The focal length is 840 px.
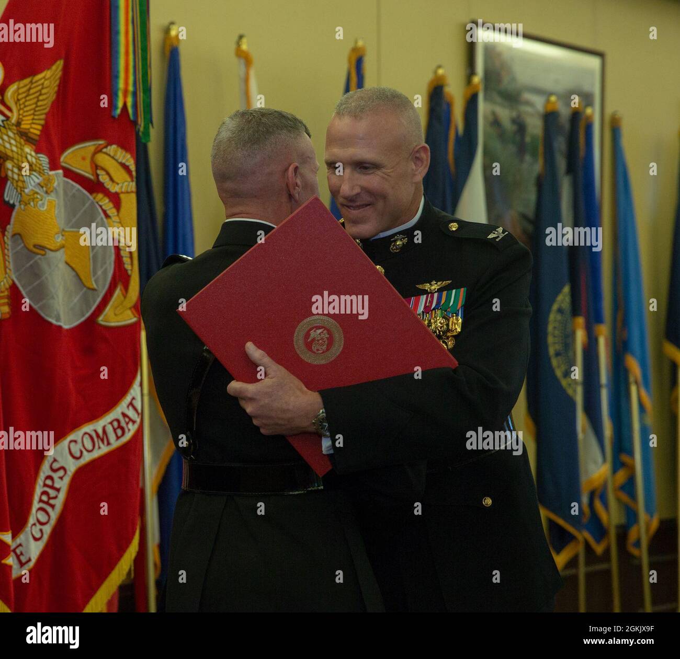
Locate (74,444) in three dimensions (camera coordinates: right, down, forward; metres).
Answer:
(-0.95, 0.41, 3.01)

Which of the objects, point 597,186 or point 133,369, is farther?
point 597,186

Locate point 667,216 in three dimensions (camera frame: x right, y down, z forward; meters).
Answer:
(2.16, -0.75, 5.55)

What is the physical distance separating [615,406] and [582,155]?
5.10 feet

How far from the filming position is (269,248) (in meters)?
1.55

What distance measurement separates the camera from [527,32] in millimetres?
4891

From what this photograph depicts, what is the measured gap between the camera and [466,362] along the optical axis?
173cm

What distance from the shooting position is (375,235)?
6.74 feet

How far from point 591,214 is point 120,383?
291 centimetres

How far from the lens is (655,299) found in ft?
17.8

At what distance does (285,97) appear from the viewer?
4082mm

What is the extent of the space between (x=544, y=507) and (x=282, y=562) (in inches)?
123

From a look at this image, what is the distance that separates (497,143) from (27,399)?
9.76ft

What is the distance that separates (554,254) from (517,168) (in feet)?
2.02

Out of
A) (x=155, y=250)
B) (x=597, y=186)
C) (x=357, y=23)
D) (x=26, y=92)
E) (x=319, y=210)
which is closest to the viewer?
(x=319, y=210)

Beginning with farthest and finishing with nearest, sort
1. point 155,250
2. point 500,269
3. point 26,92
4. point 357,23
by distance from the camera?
point 357,23
point 155,250
point 26,92
point 500,269

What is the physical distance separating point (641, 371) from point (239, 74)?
2.90 meters

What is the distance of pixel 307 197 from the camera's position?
70.2 inches

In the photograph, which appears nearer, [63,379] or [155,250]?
[63,379]

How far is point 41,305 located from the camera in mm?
2961

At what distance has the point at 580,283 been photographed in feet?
15.3

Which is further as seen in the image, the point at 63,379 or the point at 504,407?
the point at 63,379

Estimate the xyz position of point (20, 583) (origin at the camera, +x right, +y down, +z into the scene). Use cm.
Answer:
(-111, 88, 291)
